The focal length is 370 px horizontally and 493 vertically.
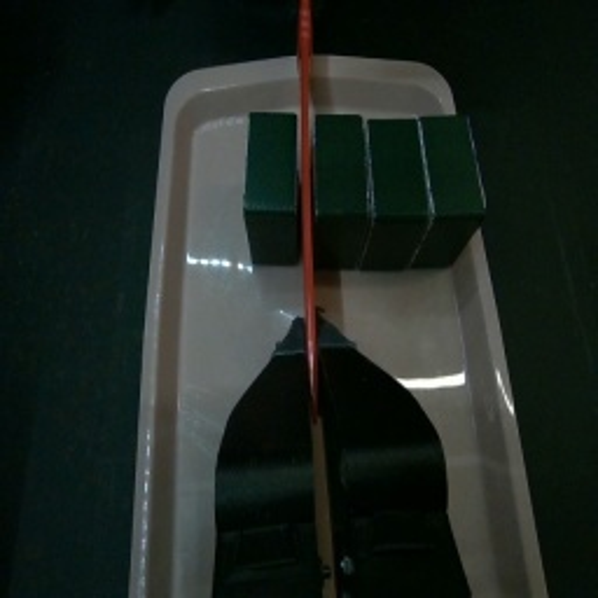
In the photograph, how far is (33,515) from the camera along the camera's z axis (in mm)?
151

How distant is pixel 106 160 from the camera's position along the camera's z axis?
0.186 meters

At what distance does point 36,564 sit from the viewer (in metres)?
0.147

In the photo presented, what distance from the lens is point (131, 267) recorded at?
0.175 m

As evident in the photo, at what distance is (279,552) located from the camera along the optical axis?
0.071m

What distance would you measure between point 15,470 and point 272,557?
14.5cm

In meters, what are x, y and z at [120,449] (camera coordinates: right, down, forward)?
(-0.078, 0.048, 0.157)

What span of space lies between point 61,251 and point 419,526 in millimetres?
181

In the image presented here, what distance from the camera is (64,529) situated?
0.150 meters

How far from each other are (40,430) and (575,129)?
286mm

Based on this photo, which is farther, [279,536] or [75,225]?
[75,225]

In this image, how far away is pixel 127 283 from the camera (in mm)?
173

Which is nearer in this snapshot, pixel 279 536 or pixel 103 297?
pixel 279 536

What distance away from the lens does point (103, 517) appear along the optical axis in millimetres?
151

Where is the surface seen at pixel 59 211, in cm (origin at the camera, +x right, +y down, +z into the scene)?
(-12.0, -3.4, 18.1)

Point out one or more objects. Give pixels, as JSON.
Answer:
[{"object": "taut red cord", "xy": [307, 141]}, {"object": "sushi roll", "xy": [374, 188]}, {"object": "white tray", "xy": [188, 351]}]

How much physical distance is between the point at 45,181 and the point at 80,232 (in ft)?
0.097
